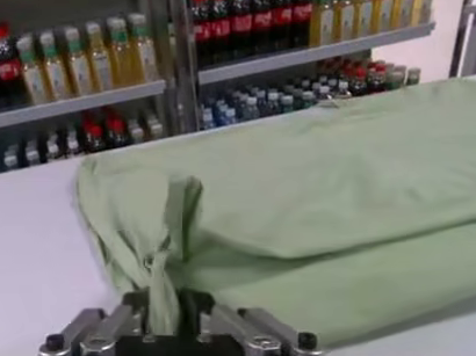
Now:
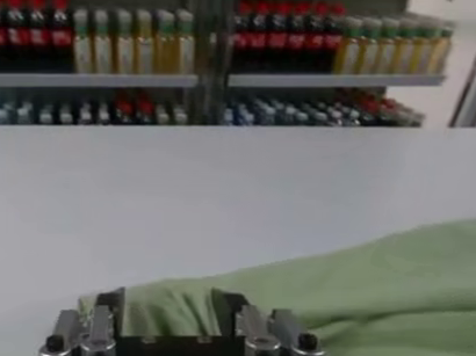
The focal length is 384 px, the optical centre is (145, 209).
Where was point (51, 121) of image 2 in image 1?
[17, 163]
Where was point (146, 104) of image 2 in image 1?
[117, 122]
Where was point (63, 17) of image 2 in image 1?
[5, 49]
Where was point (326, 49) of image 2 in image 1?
[298, 21]
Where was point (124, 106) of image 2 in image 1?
[94, 129]
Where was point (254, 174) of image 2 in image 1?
[246, 199]
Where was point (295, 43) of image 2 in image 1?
[262, 23]
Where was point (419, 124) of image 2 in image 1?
[416, 81]
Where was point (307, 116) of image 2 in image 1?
[292, 98]
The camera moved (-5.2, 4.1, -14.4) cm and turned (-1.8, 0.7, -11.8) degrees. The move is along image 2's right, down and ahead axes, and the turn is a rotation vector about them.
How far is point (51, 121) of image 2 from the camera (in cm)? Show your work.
Same point in image 1: (17, 163)
Lens distortion: small
Without the rotation = (17, 163) rotated by (1.8, -0.7, 11.8) degrees = (25, 125)
Parallax in x = 25 − 51 = -26 px
Pixels from centre = 25 − 145 = -120 px
Depth = (focal length × move right − pixels from centre × move ahead) ÷ parallax = (384 × (-5.2) − (-120) × (-14.4)) ÷ (-26) = (-1996.8 − 1728) ÷ (-26) = -3724.8 ÷ (-26) = 143.3 cm
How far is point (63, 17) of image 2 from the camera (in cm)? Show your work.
Same point in image 1: (5, 49)
Lens distortion: small
Without the rotation = (5, 49) rotated by (1.8, -0.7, 11.8) degrees = (35, 8)
Parallax in x = 35 − 63 = -28 px
Pixels from centre = 35 − 145 = -110 px
Depth = (focal length × move right − pixels from centre × move ahead) ÷ parallax = (384 × (-5.2) − (-110) × (-14.4)) ÷ (-28) = (-1996.8 − 1584) ÷ (-28) = -3580.8 ÷ (-28) = 127.9 cm
